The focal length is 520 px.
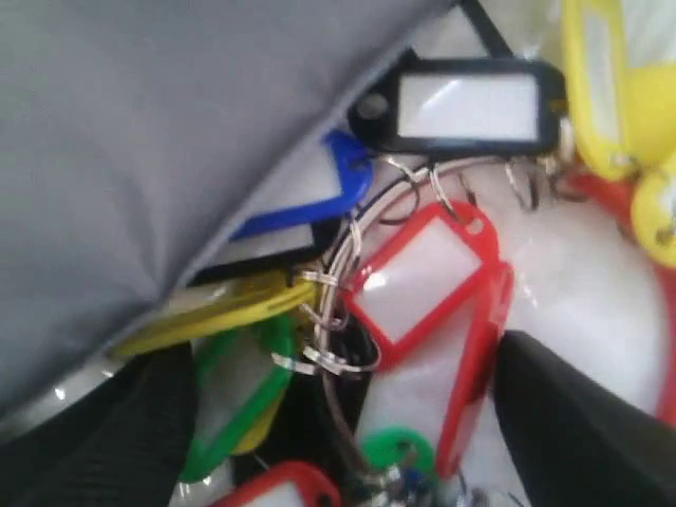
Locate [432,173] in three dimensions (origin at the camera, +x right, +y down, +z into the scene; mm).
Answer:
(22, -13, 120)

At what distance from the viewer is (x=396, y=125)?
0.108 metres

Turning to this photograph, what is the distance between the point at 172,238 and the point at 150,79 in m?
0.030

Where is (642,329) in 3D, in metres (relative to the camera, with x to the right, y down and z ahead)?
(0.072, 0.023, 0.124)

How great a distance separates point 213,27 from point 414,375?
0.084 metres

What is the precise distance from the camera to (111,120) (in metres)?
0.098

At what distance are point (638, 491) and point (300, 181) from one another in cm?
7.5

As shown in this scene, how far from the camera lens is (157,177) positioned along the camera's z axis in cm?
9.8

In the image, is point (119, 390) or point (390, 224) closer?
point (119, 390)

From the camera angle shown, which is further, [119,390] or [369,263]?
[369,263]

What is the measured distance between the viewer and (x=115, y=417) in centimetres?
8.2

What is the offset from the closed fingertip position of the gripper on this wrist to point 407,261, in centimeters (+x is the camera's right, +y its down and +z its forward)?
(1.5, -2.4, 0.1)

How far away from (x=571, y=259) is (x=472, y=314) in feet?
0.099

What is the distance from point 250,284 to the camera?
11.2cm

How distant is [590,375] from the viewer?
0.403ft

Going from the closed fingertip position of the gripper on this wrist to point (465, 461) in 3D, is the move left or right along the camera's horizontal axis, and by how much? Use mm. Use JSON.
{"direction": "right", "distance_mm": 27}

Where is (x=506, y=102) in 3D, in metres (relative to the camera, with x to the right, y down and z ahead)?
(0.035, -0.026, 0.107)

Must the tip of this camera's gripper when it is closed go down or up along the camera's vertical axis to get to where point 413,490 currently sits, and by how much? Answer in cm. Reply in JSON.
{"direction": "down", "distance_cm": 2.3}

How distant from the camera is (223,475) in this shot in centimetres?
11.6

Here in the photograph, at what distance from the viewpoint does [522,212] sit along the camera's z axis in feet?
0.414

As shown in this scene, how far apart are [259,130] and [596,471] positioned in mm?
78

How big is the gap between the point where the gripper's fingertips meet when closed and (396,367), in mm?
12

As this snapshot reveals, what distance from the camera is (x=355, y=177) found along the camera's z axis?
108 mm

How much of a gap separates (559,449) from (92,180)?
0.315 feet

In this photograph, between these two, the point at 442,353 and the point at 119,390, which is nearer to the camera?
the point at 119,390
